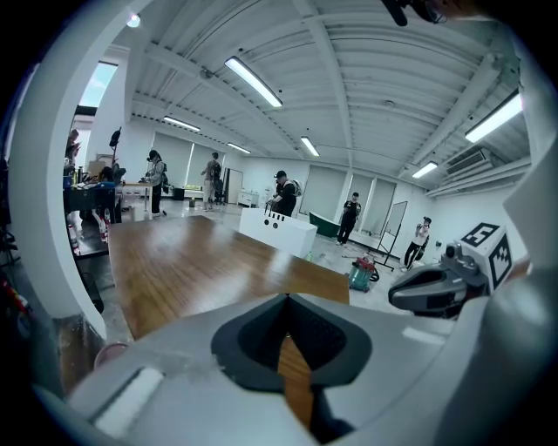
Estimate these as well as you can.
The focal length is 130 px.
Please tell me the depth of point (286, 269) as seen from the camera. Estimated at 48 centimeters.
Estimate the camera's range to point (362, 210). The camera is 410 centimeters from point (362, 210).
Given point (266, 275) and point (377, 174), return the one closer to the camera. Point (266, 275), by the look of it.
Distance of point (195, 152) from the lens? Looks like 441 centimeters.
Determine whether point (320, 141) is located at a distance greater than 700 centimeters from the camera. no
Need depth of point (376, 179) from the camera. Close to 373 centimeters.
